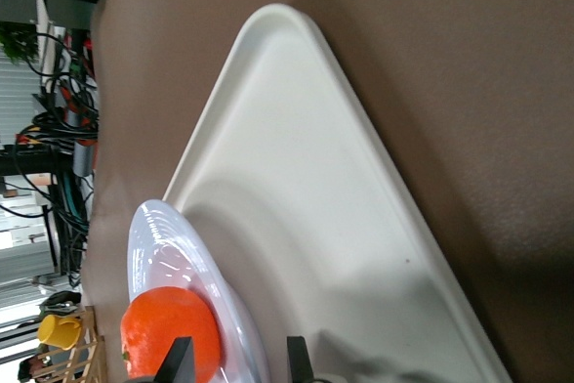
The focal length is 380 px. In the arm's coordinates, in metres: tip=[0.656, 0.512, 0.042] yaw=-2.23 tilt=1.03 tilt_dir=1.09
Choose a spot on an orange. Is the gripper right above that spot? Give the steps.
Orange: at (165, 327)
Where the gripper would land: (245, 352)
Gap right in the image ≈ -0.061 m
Gap up in the image ≈ -0.013 m (measured parallel to the ground, though from here the point appears above the landing spot)
Image right, in the arm's axes = (cos(yaw), sin(yaw)) = (cos(-2.23), sin(-2.23)) = (-0.612, -0.790)
Image up, in the arm's axes = (-sin(yaw), cos(yaw)) = (0.790, -0.612)
Move = gap right × image right + gap up × image up = -0.061 × (-0.612, -0.790) + (-0.013) × (0.790, -0.612) = (0.027, 0.056) m
Goal = tip + move = (0.656, 0.512) + (0.027, 0.056) = (0.683, 0.568) m
Distance to move = √(0.027² + 0.056²) = 0.062 m
Lined up (within 0.02 m)? 0.062 ≥ 0.02, so no
